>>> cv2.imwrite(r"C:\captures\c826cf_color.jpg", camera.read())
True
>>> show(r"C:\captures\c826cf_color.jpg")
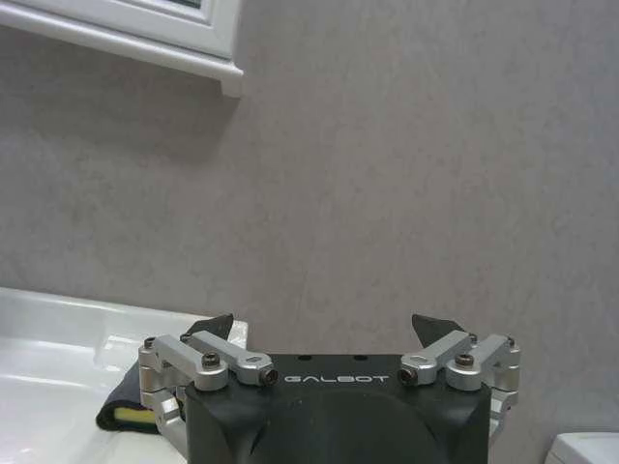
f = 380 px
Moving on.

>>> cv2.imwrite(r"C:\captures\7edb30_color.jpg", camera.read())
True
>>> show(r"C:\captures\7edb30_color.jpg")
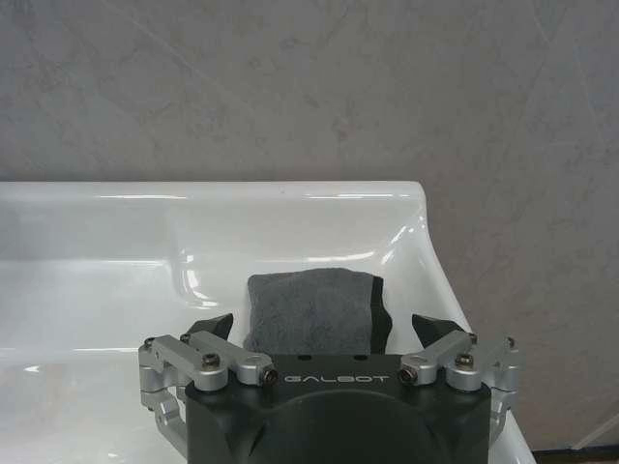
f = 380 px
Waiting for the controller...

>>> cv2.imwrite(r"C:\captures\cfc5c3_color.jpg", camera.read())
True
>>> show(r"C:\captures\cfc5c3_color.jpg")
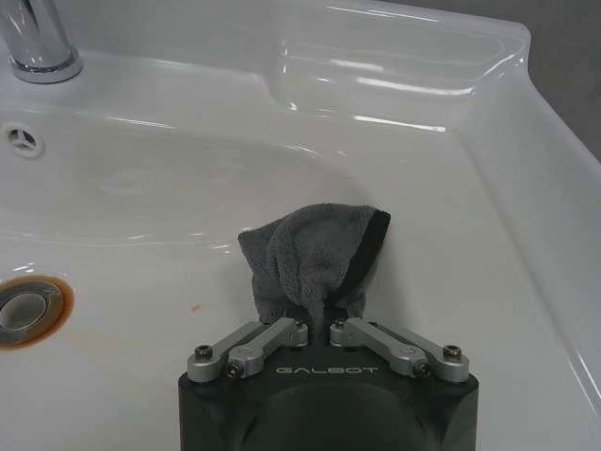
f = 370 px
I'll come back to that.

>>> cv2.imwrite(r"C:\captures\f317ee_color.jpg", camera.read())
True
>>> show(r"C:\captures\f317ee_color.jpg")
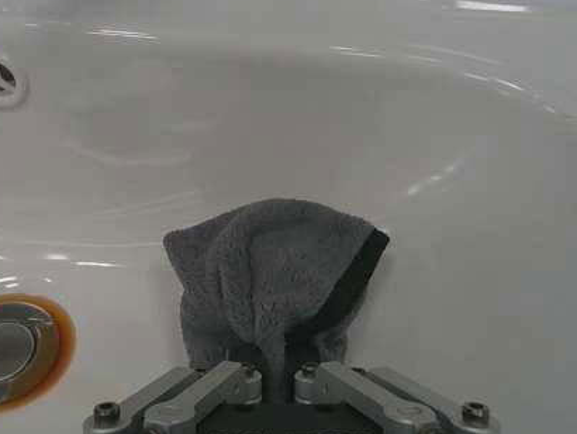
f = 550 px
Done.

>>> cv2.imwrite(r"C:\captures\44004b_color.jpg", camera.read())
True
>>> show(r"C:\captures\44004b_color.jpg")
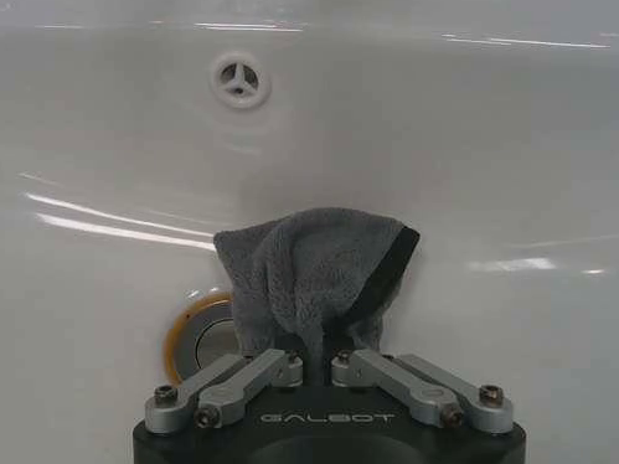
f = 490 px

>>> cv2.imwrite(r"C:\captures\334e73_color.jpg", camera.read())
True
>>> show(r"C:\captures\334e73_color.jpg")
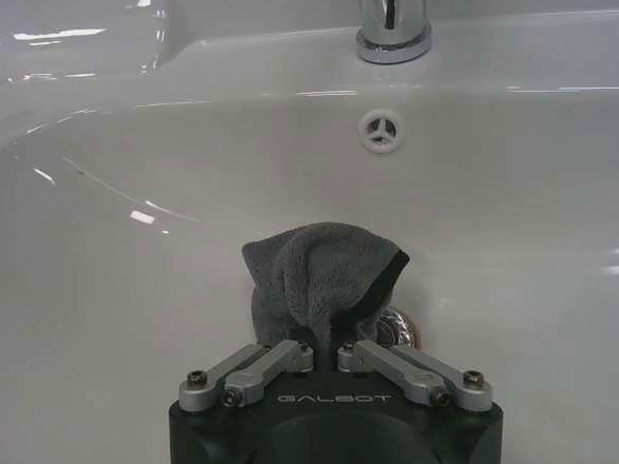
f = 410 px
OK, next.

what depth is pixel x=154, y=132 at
around 29.3 cm
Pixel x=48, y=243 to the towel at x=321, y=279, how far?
around 23.5 cm
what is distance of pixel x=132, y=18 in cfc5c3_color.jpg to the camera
around 30.7 cm
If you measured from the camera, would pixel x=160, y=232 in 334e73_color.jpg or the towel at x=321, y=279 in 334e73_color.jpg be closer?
the towel at x=321, y=279 in 334e73_color.jpg
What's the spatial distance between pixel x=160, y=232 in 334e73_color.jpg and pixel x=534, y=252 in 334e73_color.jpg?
around 25.9 cm
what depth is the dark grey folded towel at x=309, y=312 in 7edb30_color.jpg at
around 24.7 cm
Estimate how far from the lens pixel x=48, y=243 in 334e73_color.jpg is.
around 30.3 cm
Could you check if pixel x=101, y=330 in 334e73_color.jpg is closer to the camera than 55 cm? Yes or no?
yes
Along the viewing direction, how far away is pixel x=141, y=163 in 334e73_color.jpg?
around 30.5 cm
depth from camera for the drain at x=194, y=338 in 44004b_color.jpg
around 25.3 cm
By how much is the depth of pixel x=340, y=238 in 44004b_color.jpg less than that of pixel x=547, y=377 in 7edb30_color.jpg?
43.0 cm
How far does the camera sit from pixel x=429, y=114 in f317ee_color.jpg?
around 25.1 cm
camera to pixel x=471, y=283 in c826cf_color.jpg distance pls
around 70.7 cm
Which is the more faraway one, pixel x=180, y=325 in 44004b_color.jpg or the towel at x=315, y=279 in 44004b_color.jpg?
pixel x=180, y=325 in 44004b_color.jpg
